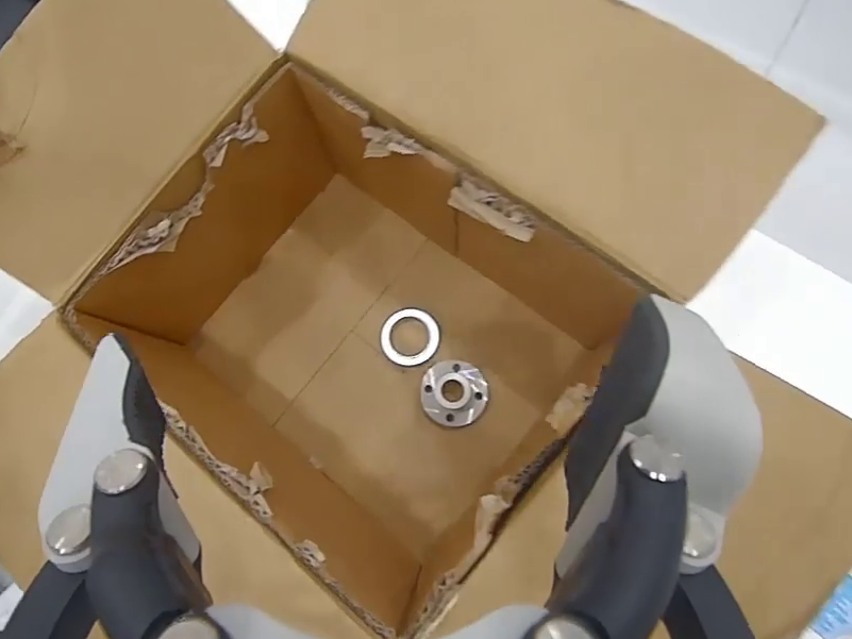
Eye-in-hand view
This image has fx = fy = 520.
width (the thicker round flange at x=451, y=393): 5.6 cm.
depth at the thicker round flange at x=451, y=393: 42.6 cm.
